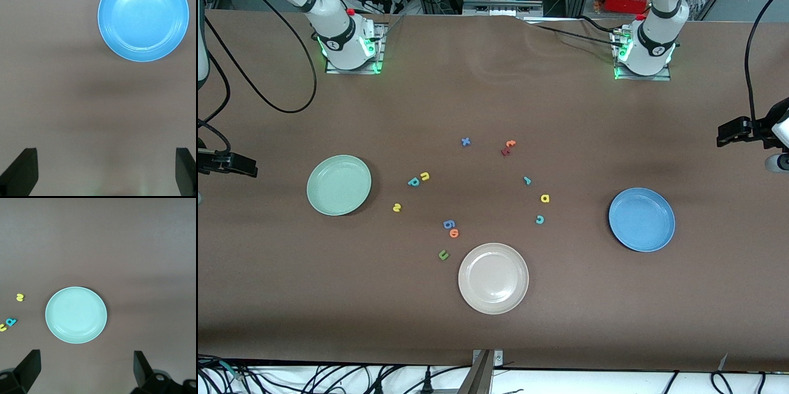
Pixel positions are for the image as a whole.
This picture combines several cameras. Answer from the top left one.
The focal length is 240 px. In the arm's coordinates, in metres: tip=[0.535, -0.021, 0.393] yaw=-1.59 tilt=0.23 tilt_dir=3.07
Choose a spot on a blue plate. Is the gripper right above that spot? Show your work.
Blue plate: at (144, 15)
Going straight down, the gripper lands at: (119, 38)
Gap right in the picture ≈ 0.056 m
Gap up in the picture ≈ 0.050 m
Picture right, in the arm's axes = (cos(yaw), sin(yaw)) = (cos(-1.59), sin(-1.59)) = (-0.019, -1.000)
Picture up, in the arm's axes = (-sin(yaw), cos(yaw)) = (1.000, -0.019)
Move = gap right × picture right + gap up × picture up = 0.056 × (-0.019, -1.000) + 0.050 × (1.000, -0.019) = (0.049, -0.057) m
Goal = tip + move = (0.535, -0.021) + (0.049, -0.057) = (0.584, -0.078) m
Distance to move = √(0.049² + (-0.057)²) = 0.075 m
Lined up (within 0.02 m)? 0.075 ≥ 0.02, so no
